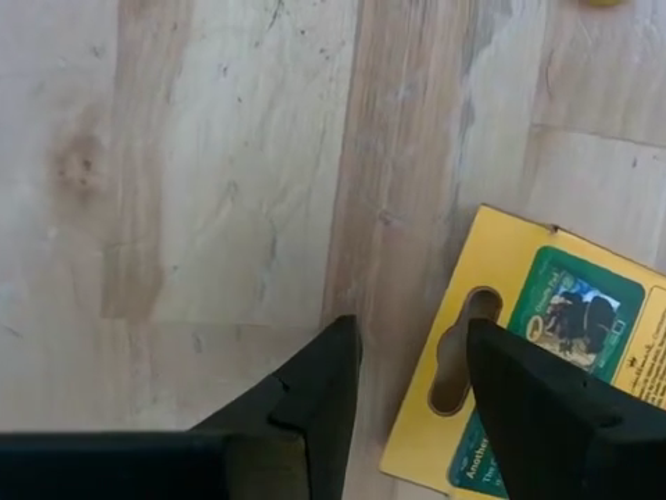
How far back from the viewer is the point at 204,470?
3.6 centimetres

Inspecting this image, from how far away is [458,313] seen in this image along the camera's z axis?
9.4cm

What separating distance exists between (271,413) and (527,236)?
61 mm

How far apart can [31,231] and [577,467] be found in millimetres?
94

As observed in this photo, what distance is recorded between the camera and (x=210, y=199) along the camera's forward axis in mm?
84

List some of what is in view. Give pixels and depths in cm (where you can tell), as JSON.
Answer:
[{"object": "yellow-and-green packet", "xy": [601, 342]}, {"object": "desk", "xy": [201, 209], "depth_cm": 8.4}]

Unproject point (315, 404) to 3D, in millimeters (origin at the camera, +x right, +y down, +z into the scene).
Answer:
(-2, 22, 65)

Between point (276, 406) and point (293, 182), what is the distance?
0.040m

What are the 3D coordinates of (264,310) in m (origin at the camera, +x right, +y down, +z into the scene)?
(-0.013, 0.012, 0.090)

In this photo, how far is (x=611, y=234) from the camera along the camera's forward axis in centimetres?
9.4

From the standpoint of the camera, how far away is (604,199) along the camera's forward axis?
0.301ft

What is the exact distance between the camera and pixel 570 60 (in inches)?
3.32

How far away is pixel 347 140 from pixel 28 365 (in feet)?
0.237

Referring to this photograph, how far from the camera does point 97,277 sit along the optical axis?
85 mm

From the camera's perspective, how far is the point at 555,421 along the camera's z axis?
0.062 meters
